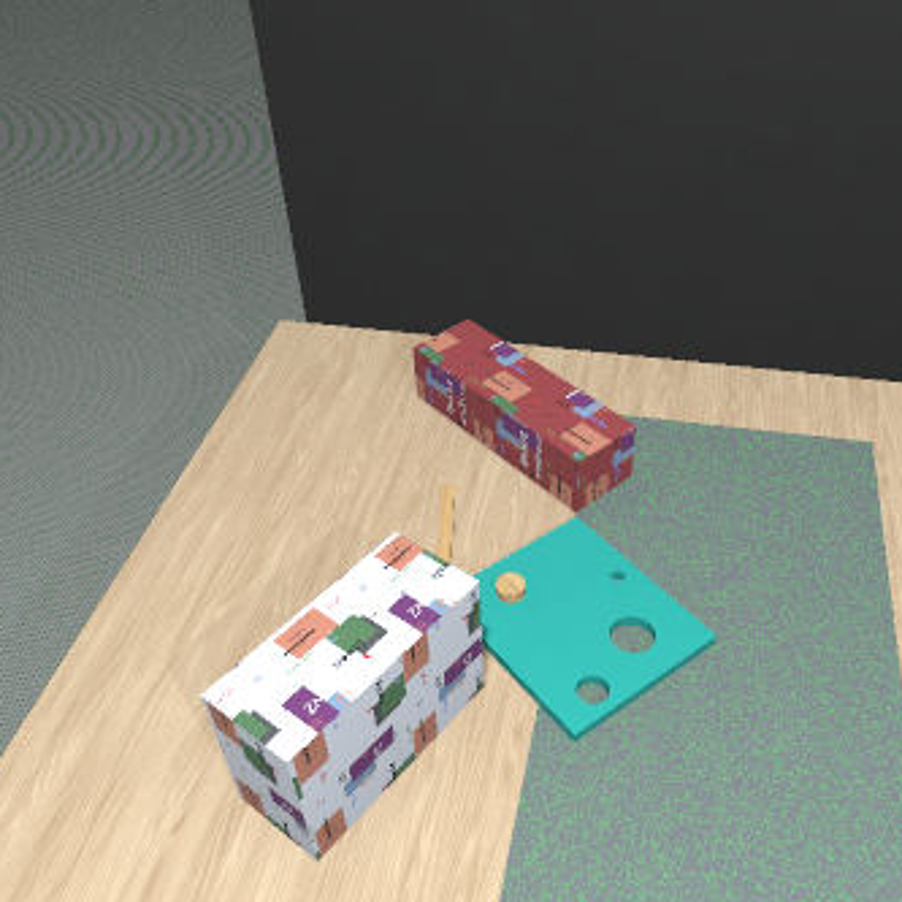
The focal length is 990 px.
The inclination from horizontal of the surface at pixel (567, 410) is 0°.
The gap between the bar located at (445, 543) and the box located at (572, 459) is 6.5cm.
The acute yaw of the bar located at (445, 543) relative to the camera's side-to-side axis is 87°.
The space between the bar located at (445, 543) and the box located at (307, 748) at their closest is 7.0cm.
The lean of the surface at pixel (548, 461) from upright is 1°.
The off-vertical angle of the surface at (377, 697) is 1°.
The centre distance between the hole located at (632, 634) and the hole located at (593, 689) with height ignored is 6.7cm.
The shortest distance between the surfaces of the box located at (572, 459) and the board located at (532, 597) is 1.5cm.
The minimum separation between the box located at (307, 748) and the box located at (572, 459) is 21.4cm.
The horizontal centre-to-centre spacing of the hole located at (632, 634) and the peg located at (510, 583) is 11.5cm.
